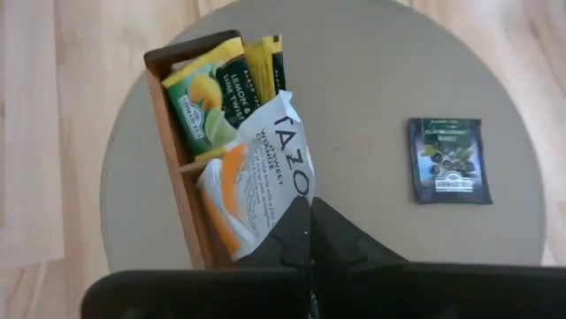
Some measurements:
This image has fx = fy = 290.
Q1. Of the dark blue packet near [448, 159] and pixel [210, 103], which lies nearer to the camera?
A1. Pixel [210, 103], by the look of it.

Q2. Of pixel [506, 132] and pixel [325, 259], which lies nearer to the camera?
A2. Pixel [325, 259], by the look of it.

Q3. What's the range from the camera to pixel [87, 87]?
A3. Around 259 mm.

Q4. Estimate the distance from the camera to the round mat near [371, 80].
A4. Maybe 265 mm.

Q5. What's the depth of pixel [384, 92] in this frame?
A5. It's about 262 mm away.

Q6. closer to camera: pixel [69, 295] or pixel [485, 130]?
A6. Pixel [69, 295] is in front.

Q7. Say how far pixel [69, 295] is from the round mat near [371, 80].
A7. About 312 mm.

